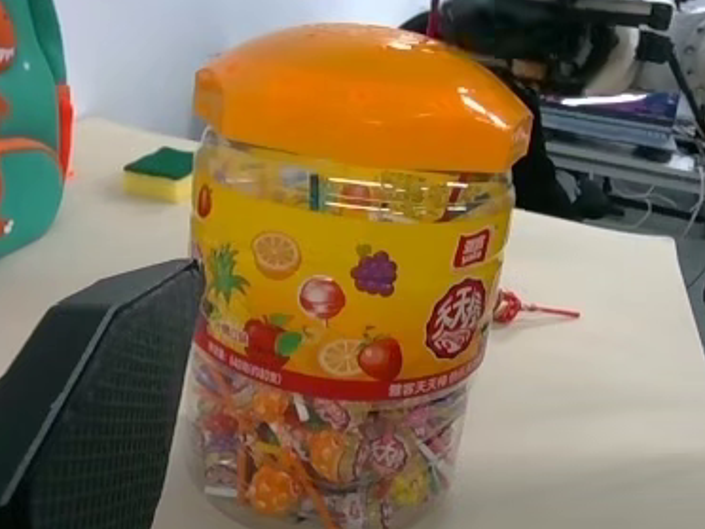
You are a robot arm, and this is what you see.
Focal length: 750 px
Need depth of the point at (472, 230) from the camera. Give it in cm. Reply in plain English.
27.3 centimetres.
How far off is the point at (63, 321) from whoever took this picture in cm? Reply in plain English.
7.5 centimetres, roughly.
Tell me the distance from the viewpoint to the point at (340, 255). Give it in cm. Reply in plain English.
27.0 centimetres from the camera.
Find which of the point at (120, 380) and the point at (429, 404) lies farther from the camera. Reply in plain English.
My answer is the point at (429, 404).
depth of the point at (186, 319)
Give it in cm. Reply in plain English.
Its depth is about 9.7 centimetres.
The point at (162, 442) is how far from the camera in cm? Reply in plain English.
Depth: 8.8 centimetres.
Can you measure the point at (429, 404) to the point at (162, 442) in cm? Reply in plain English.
Somewhere around 21.8 centimetres.
